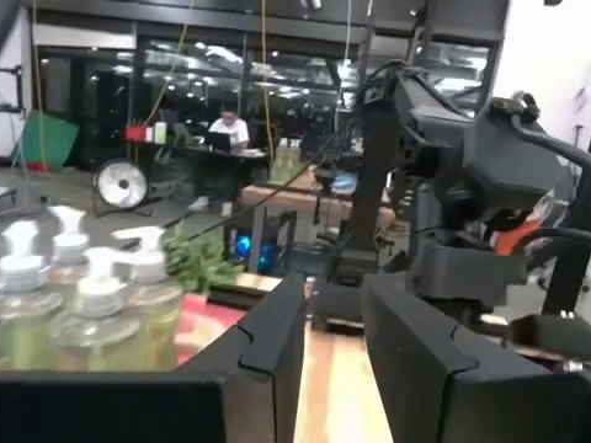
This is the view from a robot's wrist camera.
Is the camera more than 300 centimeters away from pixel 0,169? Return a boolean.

True

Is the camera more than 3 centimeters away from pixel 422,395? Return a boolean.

True

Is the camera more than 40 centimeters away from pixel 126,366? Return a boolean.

False

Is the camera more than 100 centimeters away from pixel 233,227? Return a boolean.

True

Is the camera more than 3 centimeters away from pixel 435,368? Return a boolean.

True

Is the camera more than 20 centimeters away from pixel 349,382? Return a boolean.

True

